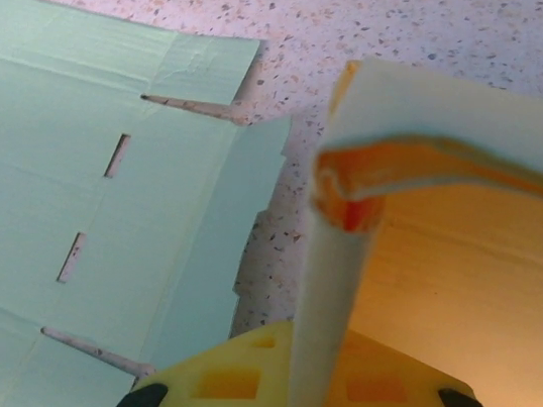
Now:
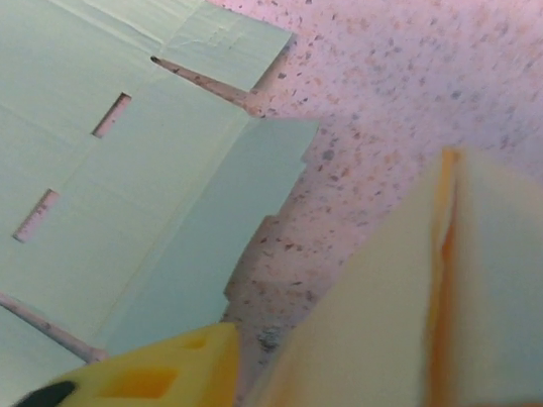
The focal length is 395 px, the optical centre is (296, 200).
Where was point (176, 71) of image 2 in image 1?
[165, 102]
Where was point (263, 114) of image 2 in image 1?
[250, 121]
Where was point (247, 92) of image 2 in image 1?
[229, 105]
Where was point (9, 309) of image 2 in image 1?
[65, 343]
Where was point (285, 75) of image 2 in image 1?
[263, 80]
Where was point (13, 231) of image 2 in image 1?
[56, 276]
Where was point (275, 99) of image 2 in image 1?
[258, 105]
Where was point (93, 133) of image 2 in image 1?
[105, 175]
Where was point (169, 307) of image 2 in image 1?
[198, 315]
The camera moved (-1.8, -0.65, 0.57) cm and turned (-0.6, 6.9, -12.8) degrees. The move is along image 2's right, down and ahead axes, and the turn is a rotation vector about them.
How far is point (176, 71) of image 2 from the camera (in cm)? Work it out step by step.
Same point in image 1: (165, 102)
Lens distortion: small
Corrected for the turn = (165, 102) rotated by (0.6, -6.9, 12.8) degrees = (137, 60)
Parallax in x = 137 - 176 = -39 px
Pixels from centre = 137 - 296 = -159 px
Depth = (focal length * move right - pixels from centre * move ahead) / parallax = (395 * (-1.8) - (-159) * 0.57) / (-39) = (-711 - (-90.63)) / (-39) = -620.37 / (-39) = 15.9 cm
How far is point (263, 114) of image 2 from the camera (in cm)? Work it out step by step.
Same point in image 1: (250, 121)
Lens distortion: small
Corrected for the turn = (250, 121) rotated by (0.6, -6.9, 12.8) degrees = (221, 101)
Parallax in x = 221 - 263 = -42 px
Pixels from centre = 221 - 296 = -75 px
Depth = (focal length * move right - pixels from centre * move ahead) / parallax = (395 * (-1.8) - (-75) * 0.57) / (-42) = (-711 - (-42.75)) / (-42) = -668.25 / (-42) = 15.9 cm
